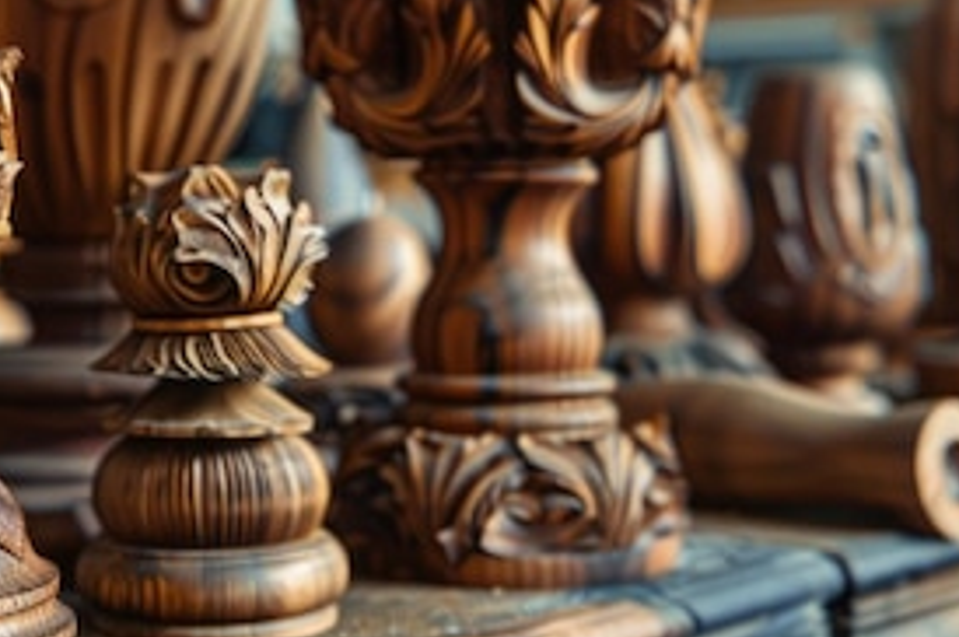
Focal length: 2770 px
Give the depth of the carved wooden goblet at column 827, row 229 relative to the camera. A rough figure will do. Use a full sentence.
The carved wooden goblet at column 827, row 229 appears at a camera distance of 912 mm.

Give me the depth of the carved wooden finial at column 215, row 421. A rough figure will do. Use a full sentence.
The z-distance from the camera to the carved wooden finial at column 215, row 421 is 654 mm.

Estimate the distance that separates the carved wooden goblet at column 827, row 229 and the carved wooden finial at column 215, row 421. A rough figure will do. Use a full sentence.
As the crow flies, the carved wooden goblet at column 827, row 229 to the carved wooden finial at column 215, row 421 is 326 mm.

What's the camera depth reading for the spot at pixel column 61, row 236? A rough figure will do. Use a full sentence.
The spot at pixel column 61, row 236 is at a depth of 788 mm.

